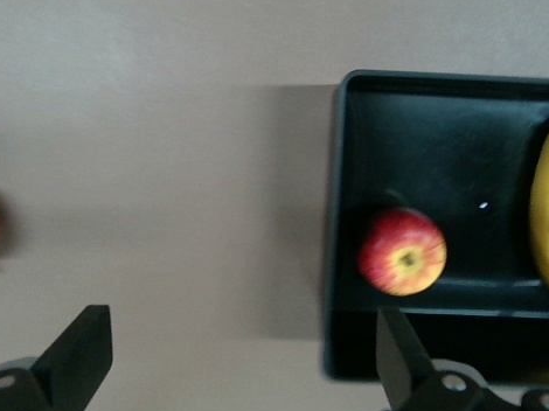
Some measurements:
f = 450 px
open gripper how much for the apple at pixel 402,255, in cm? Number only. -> 7.0
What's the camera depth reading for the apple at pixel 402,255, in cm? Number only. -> 37.4
